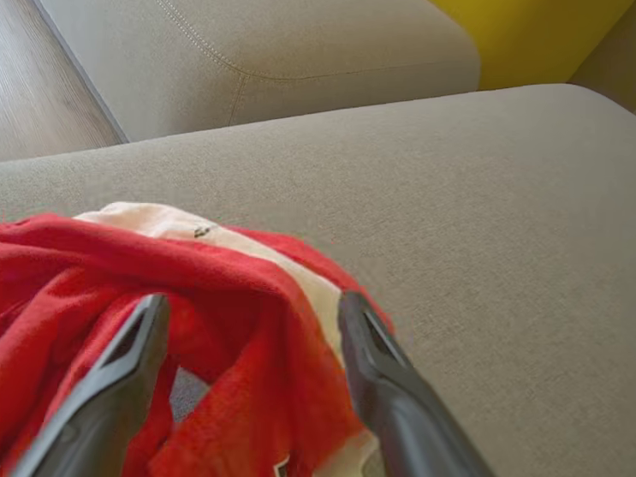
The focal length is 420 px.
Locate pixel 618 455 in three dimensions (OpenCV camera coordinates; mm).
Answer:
(170, 124, 267)

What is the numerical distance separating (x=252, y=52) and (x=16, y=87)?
645 millimetres

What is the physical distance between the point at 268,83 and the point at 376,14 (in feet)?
0.885

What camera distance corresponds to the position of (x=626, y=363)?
31.8cm

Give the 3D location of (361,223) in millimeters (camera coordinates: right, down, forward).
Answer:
(31, -10, 323)

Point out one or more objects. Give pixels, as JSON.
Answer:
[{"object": "red garment", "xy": [215, 296]}]

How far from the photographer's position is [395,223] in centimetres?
33.5

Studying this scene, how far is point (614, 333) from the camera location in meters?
0.333

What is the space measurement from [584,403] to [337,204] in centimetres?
19.7

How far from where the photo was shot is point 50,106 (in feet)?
2.681

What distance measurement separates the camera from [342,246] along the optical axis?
0.301 metres

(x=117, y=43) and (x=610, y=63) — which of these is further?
(x=610, y=63)

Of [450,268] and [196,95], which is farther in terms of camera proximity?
[196,95]

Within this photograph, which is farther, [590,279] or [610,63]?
[610,63]

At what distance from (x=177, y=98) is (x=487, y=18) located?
53.2 centimetres

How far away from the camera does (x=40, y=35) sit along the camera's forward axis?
948 mm

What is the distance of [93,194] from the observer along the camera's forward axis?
26.0cm

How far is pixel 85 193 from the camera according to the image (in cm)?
25.8
